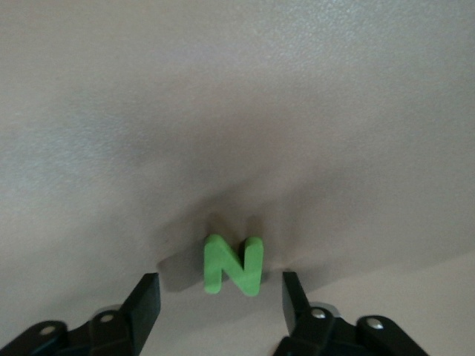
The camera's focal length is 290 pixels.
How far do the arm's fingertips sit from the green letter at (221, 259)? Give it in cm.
3.3 centimeters
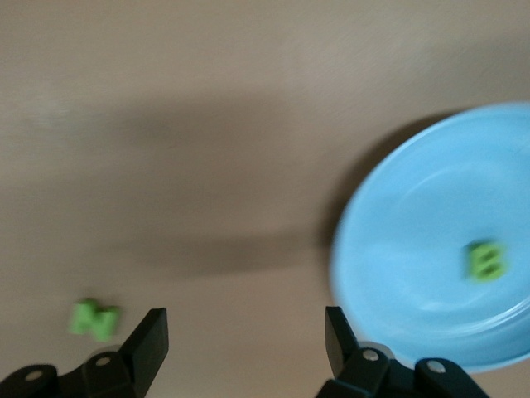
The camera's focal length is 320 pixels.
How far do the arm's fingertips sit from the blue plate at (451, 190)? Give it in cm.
16.0 centimeters
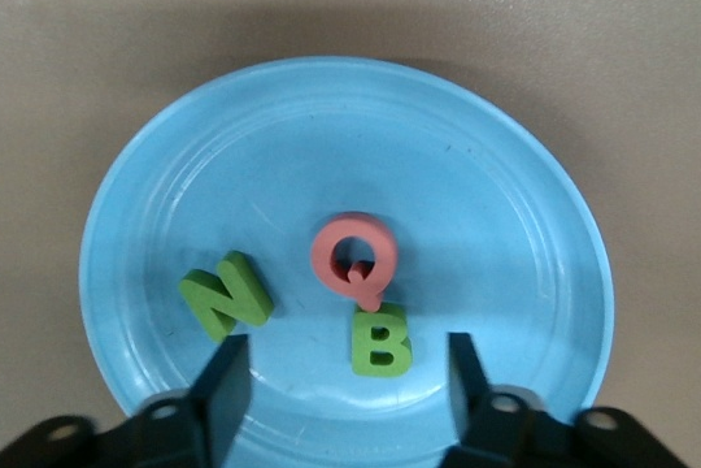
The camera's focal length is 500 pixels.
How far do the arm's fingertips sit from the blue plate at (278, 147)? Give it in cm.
7.5 centimeters
